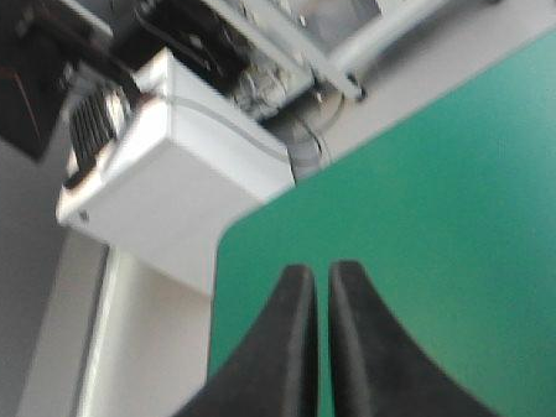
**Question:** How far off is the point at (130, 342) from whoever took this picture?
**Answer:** About 2.15m

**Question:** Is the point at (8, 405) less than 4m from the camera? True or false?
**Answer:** True

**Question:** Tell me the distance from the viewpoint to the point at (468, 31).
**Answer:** About 1.69m

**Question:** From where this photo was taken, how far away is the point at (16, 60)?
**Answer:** About 1.47m

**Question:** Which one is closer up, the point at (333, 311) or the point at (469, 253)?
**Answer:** The point at (333, 311)

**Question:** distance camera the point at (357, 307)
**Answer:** About 0.10m

